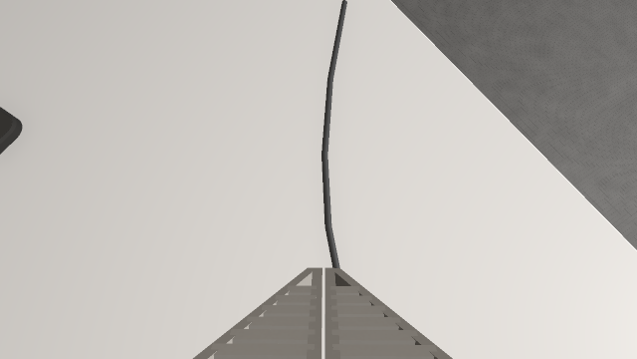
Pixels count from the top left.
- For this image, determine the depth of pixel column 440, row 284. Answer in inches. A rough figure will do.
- 8 inches
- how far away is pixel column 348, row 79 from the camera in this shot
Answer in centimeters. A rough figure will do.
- 25 centimeters
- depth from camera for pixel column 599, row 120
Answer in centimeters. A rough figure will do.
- 96 centimeters
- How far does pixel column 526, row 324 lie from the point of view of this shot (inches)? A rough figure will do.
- 8 inches
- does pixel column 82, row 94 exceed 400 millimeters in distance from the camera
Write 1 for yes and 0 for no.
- 0
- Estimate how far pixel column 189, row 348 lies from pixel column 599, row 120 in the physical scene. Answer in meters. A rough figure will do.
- 1.13 meters
